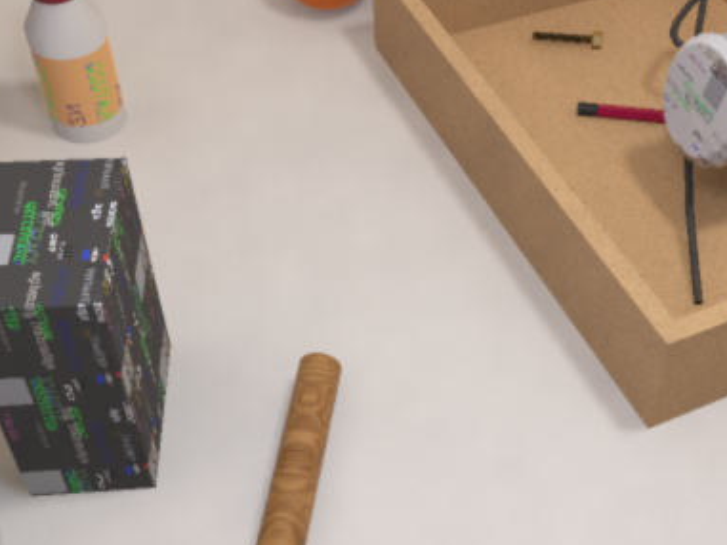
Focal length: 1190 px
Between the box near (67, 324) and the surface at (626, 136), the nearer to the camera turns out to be the box near (67, 324).
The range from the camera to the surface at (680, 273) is 74.1 cm.
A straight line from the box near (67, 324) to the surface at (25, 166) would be 10.0 cm long.
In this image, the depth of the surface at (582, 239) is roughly 66.8 cm.
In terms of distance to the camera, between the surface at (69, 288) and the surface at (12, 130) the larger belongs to the surface at (12, 130).
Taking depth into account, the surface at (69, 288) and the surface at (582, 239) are 28.1 cm apart.
